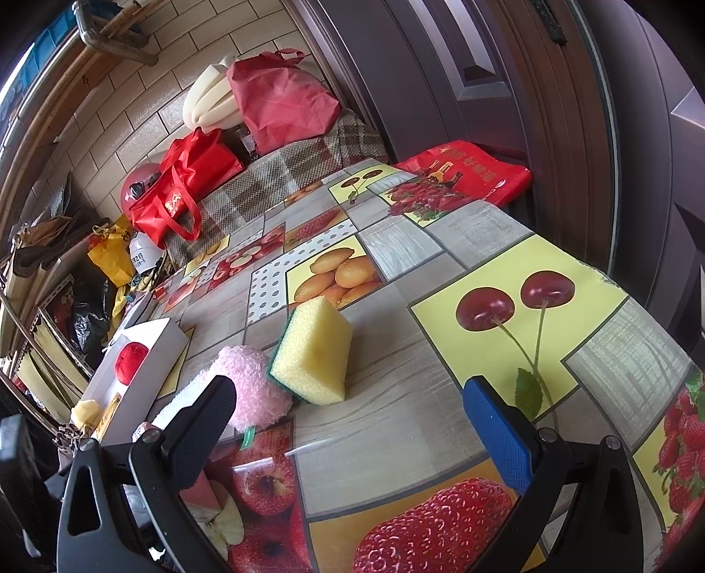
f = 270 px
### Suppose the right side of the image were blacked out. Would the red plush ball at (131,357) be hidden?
No.

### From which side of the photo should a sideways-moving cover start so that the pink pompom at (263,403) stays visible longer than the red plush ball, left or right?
Left.

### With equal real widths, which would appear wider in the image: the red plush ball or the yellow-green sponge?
The yellow-green sponge.

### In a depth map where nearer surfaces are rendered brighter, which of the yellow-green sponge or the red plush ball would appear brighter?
The yellow-green sponge.

